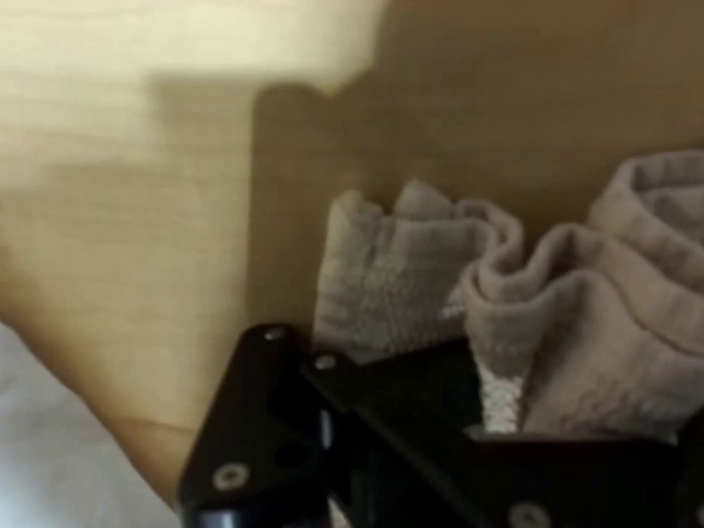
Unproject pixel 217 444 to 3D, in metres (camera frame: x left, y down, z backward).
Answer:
(0.023, 0.031, -0.094)

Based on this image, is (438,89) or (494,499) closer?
(494,499)

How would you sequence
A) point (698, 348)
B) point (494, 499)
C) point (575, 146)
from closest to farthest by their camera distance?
point (494, 499) < point (698, 348) < point (575, 146)

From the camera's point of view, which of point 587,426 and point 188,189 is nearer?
point 587,426

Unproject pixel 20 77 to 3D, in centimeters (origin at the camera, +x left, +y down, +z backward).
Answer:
(6.7, -3.8, -11.6)

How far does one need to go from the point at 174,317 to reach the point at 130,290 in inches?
0.49

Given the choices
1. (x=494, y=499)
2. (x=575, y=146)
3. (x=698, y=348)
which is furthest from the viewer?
(x=575, y=146)

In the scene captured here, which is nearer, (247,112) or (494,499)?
(494,499)

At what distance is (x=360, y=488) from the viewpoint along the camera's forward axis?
10.6 cm

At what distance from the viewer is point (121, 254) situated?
13.8 centimetres

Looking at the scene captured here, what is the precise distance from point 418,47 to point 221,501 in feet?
0.29

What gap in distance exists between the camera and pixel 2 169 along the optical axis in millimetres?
129

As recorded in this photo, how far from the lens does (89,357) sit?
0.15 meters

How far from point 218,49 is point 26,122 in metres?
0.04

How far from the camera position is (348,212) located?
121 millimetres

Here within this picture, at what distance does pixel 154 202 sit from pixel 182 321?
3.2 cm

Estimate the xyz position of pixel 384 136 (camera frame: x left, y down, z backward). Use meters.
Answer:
(-0.007, -0.028, -0.117)

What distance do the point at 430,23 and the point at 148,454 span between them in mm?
145

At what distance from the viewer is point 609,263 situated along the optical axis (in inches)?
4.29

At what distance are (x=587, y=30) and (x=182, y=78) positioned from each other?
0.270 ft

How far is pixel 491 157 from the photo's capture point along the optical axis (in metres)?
0.12

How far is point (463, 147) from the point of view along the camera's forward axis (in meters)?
0.12

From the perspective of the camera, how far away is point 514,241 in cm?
11.6
